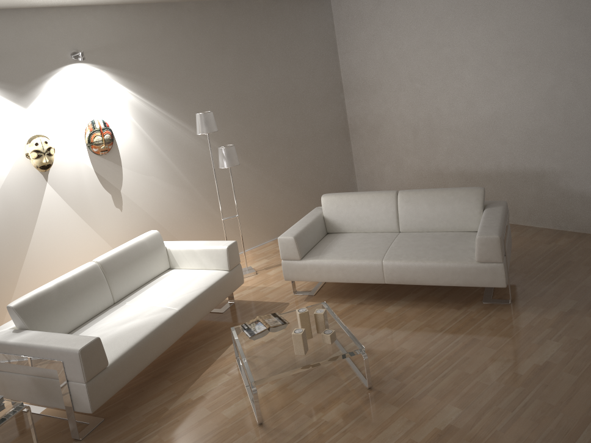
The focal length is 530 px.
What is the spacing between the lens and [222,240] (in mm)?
5948

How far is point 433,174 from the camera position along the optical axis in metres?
6.23

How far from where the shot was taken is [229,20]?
222 inches

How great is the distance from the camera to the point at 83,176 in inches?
192

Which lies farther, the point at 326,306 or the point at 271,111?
the point at 271,111

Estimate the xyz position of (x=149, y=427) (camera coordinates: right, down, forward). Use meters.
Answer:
(-0.86, 1.19, 3.39)

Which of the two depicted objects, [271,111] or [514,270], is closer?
[514,270]

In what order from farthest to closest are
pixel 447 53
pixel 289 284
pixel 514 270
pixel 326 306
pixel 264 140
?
1. pixel 264 140
2. pixel 447 53
3. pixel 289 284
4. pixel 514 270
5. pixel 326 306

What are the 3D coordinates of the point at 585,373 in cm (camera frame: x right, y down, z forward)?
(164, 84, 321)

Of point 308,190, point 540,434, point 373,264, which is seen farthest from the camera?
point 308,190

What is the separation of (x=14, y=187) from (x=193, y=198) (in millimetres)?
1716

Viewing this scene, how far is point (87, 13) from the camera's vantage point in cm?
467

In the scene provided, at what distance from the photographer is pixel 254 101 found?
598cm

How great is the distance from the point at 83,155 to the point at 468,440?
381 centimetres

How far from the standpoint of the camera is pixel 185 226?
5.63 metres

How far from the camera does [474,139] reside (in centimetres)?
568

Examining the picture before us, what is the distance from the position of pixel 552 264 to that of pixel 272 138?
320 cm

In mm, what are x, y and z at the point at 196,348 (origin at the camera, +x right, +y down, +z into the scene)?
(-741, 933, 4201)

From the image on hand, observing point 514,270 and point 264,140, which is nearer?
point 514,270

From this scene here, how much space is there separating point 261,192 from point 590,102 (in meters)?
3.48

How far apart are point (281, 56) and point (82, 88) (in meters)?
2.39

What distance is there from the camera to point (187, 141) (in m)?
5.51

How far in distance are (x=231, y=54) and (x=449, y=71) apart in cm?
239
